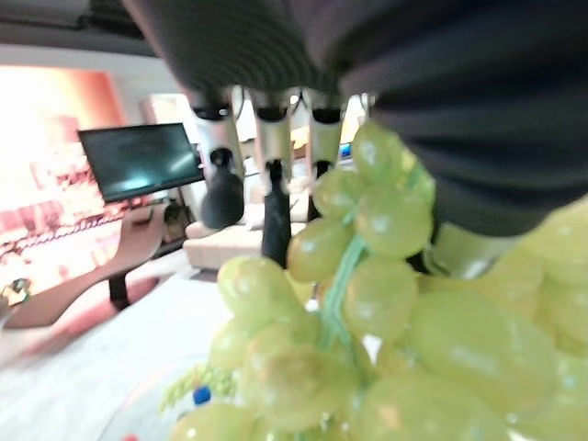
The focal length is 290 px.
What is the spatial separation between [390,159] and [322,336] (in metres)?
0.05

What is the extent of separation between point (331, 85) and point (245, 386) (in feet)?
0.27

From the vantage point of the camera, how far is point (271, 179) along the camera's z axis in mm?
129

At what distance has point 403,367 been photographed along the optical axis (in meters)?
0.07

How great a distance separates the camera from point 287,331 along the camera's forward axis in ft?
0.25

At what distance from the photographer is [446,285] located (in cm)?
7.4

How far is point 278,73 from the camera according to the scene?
0.07 metres

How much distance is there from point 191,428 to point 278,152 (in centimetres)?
10.5

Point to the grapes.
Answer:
(386,322)

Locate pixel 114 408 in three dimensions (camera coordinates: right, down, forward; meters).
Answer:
(-0.929, 0.864, 1.421)

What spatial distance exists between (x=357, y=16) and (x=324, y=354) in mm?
74

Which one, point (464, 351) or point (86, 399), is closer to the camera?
point (464, 351)

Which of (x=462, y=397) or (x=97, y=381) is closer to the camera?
(x=462, y=397)

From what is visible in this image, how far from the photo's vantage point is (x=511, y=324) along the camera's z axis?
63 mm

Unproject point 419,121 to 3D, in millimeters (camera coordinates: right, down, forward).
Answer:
(21, -20, 51)

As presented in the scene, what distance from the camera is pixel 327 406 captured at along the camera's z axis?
7.2 cm

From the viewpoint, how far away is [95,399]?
1.52 metres

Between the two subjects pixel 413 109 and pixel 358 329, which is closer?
pixel 413 109
